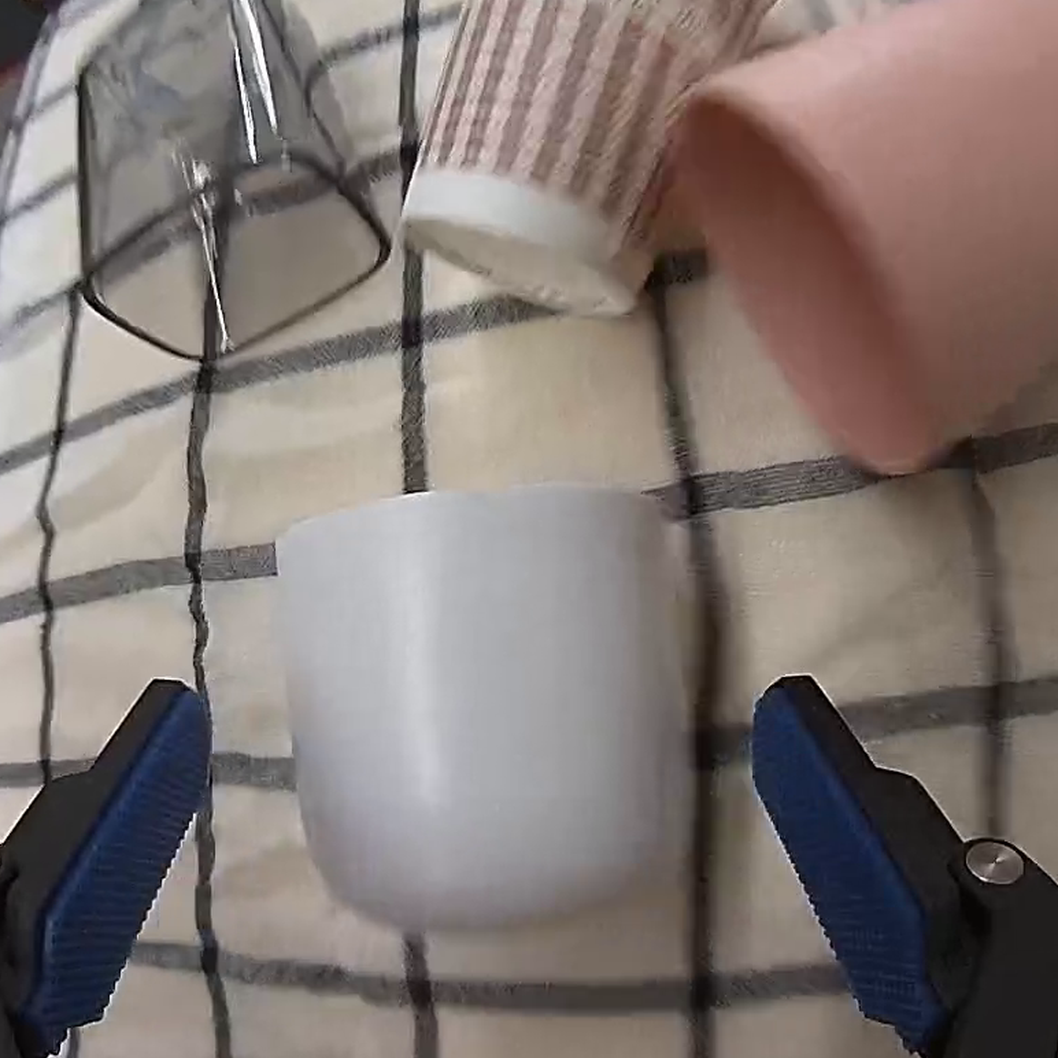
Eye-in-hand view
With x increasing to the right across the image, is the x-coordinate of the pink cup @ (935, 191) greater than that of the white cup @ (485, 698)?
yes
Approaching the pink cup @ (935, 191) to sweep it over to the white cup @ (485, 698): come at it from the left or right, in camera terms?
right
If each object's y is its pixel distance from the top edge of the image, which is nearer zero, the white cup @ (485, 698) or the pink cup @ (935, 191)?
the pink cup
